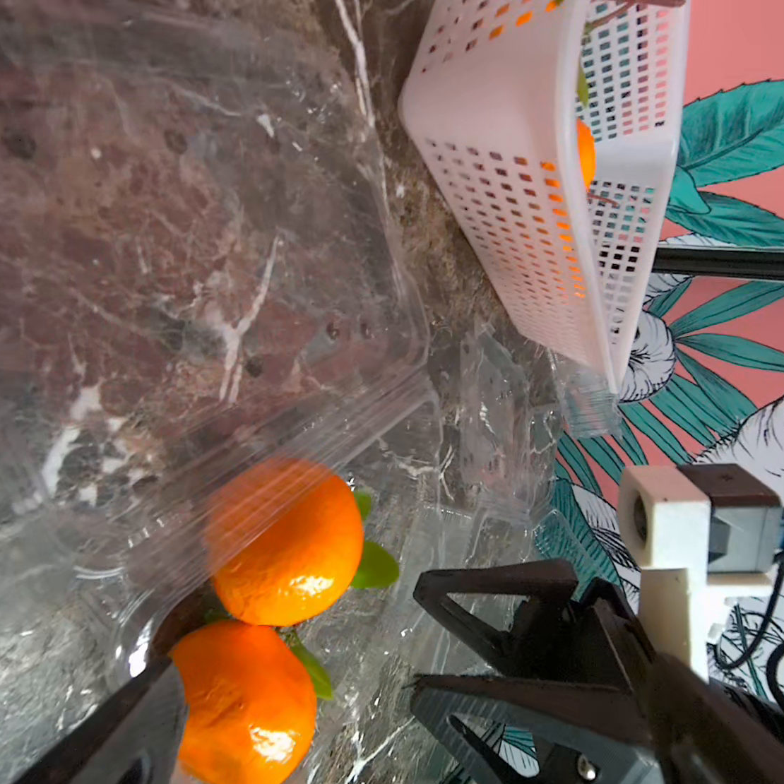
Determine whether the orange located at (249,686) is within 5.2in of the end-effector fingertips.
yes
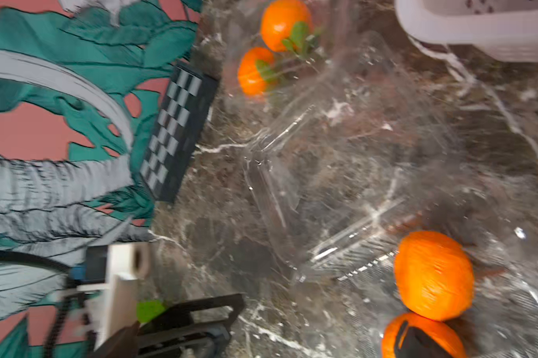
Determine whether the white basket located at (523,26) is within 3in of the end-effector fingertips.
no
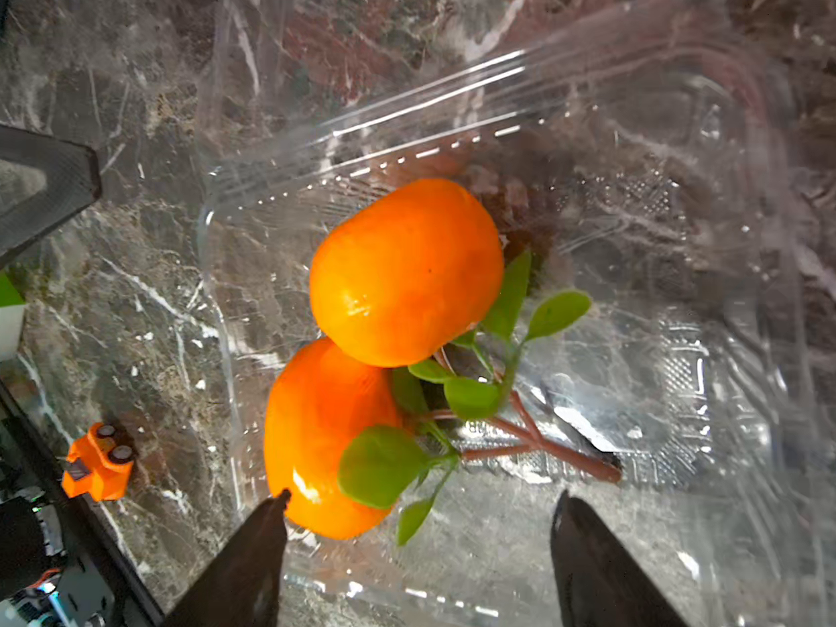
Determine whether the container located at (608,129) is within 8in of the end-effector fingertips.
yes
